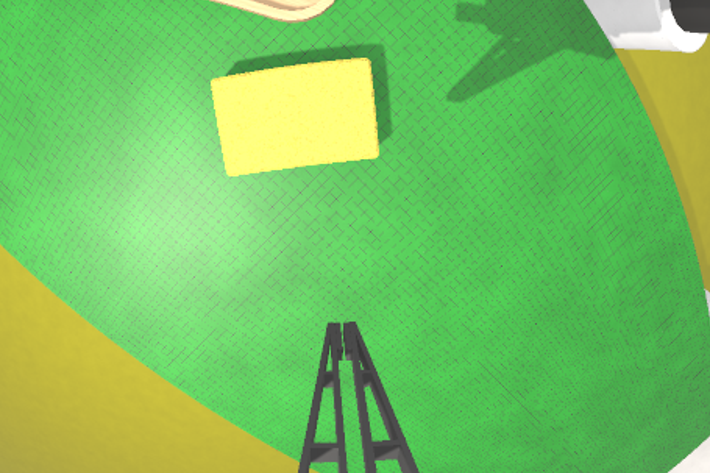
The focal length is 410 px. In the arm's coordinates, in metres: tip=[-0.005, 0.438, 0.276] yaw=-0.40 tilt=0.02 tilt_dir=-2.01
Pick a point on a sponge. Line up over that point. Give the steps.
Sponge: pixel (297, 116)
Spot straight below the gripper: (326, 188)
Offset right in the image ≈ -0.021 m
Offset up in the image ≈ 0.061 m
Image right, in the arm's axes = (cos(yaw), sin(yaw)) = (cos(-0.40), sin(-0.40)) = (0.921, -0.389)
Image up, in the arm's axes = (-sin(yaw), cos(yaw)) = (0.389, 0.921)
Move = offset right × image right + offset up × image up = -0.021 × (0.921, -0.389) + 0.061 × (0.389, 0.921) = (0.004, 0.064) m
Goal = tip + move = (-0.005, 0.438) + (0.004, 0.064) = (-0.001, 0.502) m
Length of the move = √(0.004² + 0.064²) = 0.064 m
Lined up to begin with (within 0.02 m)? 0.064 ≥ 0.02, so no
